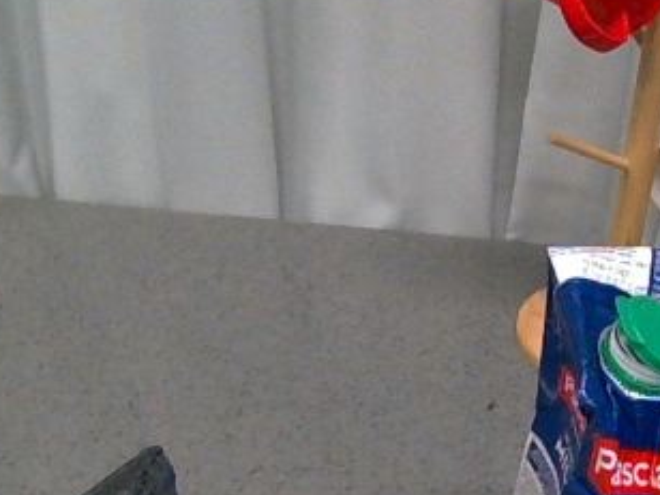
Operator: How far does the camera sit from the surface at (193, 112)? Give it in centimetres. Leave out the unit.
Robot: 72.9
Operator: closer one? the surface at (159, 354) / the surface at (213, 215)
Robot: surface at (159, 354)
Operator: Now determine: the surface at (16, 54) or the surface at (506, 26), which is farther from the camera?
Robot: surface at (16, 54)
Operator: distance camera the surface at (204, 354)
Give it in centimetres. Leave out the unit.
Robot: 58.9
